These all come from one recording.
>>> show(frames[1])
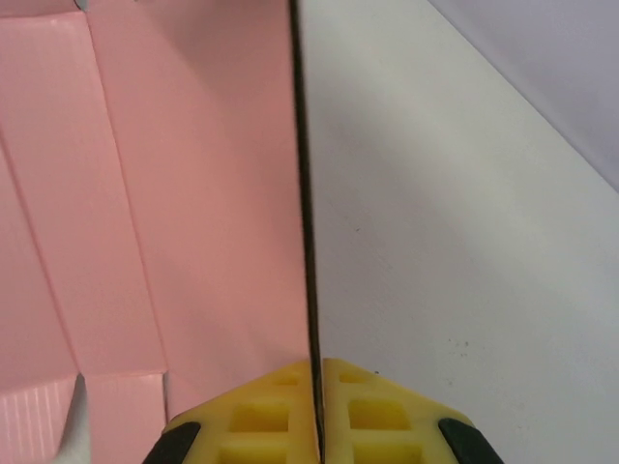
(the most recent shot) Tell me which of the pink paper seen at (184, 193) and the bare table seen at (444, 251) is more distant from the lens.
the bare table
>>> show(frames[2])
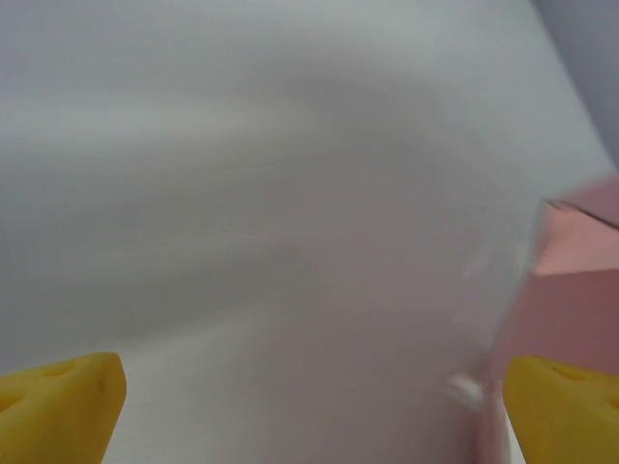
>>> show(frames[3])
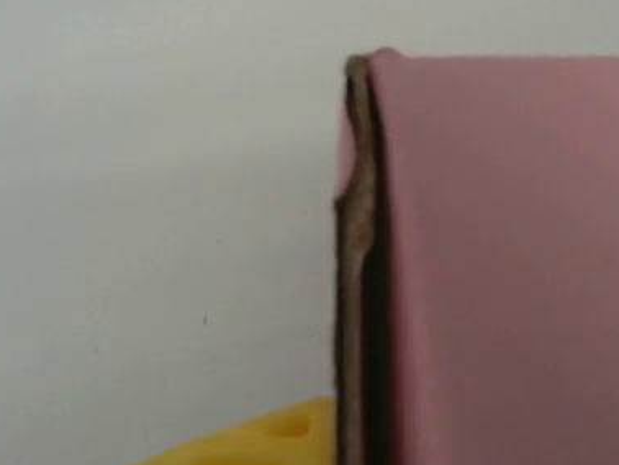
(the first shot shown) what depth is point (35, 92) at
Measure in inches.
approx. 3.9 in
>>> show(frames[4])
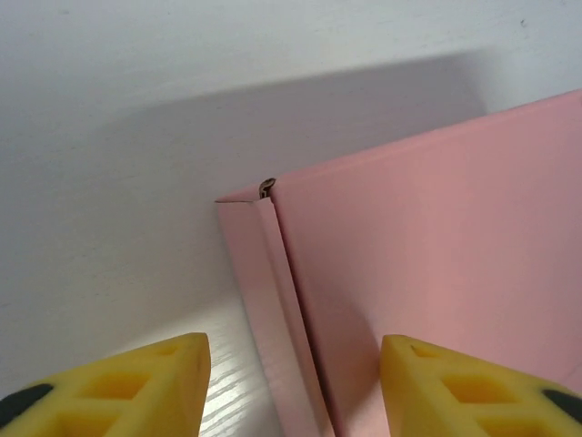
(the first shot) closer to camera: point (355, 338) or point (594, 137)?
point (355, 338)
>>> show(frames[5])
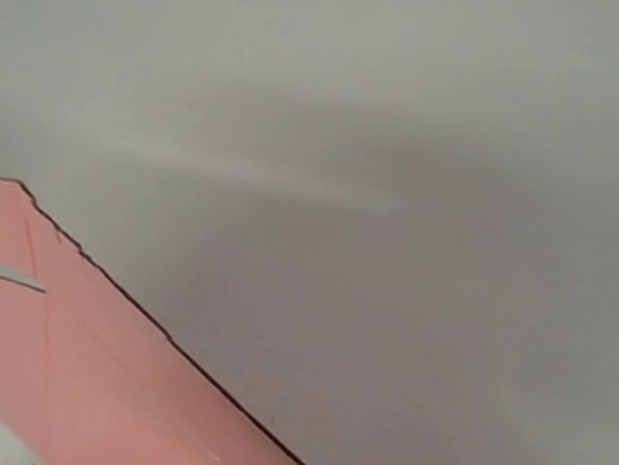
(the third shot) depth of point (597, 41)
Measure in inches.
approx. 12.9 in
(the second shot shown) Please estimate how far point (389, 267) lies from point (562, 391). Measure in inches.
approx. 7.0 in
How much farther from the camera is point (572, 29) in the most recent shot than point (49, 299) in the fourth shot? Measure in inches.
10.7 in
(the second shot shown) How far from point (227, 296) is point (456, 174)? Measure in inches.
approx. 9.2 in
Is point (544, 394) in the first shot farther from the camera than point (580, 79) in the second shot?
no
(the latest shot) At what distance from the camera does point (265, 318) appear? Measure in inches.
approx. 12.5 in
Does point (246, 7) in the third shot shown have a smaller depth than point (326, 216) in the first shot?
no
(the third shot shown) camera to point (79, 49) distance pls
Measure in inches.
approx. 14.1 in
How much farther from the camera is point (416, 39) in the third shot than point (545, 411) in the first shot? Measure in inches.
3.2 in
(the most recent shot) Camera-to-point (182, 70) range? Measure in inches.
approx. 15.4 in
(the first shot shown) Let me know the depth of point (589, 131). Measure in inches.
approx. 15.0 in
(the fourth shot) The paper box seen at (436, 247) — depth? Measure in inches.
approx. 3.7 in
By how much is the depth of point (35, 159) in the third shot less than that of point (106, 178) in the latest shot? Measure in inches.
2.0 in
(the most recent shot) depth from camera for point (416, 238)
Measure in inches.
approx. 12.9 in
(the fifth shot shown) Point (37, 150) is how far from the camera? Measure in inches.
approx. 15.0 in
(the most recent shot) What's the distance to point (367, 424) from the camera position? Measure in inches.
approx. 11.5 in
